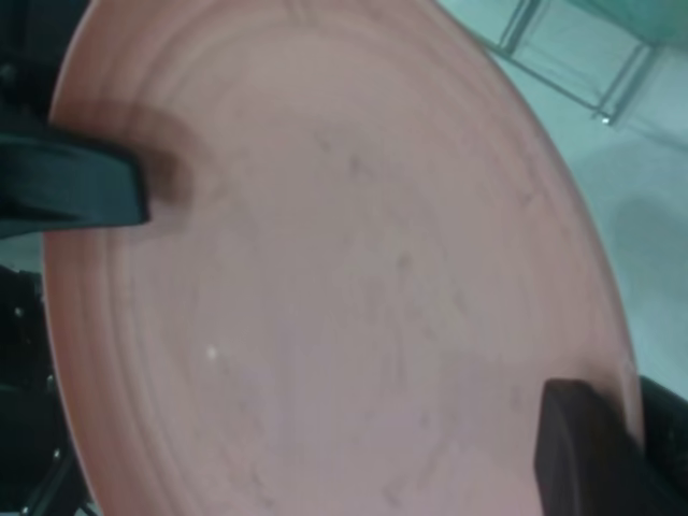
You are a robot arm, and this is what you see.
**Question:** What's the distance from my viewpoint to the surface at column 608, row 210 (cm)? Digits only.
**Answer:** 30.2

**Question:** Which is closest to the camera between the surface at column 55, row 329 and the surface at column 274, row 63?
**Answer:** surface at column 274, row 63

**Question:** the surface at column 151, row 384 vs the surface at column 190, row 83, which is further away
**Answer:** surface at column 151, row 384

